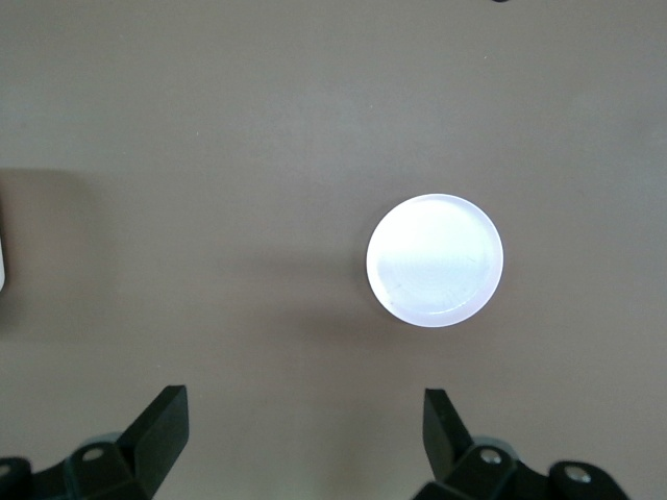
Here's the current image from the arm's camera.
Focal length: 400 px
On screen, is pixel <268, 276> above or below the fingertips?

above

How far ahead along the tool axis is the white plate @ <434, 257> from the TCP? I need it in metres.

~0.401 m

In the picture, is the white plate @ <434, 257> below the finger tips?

no

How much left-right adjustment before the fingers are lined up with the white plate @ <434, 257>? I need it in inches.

right by 5.9 in

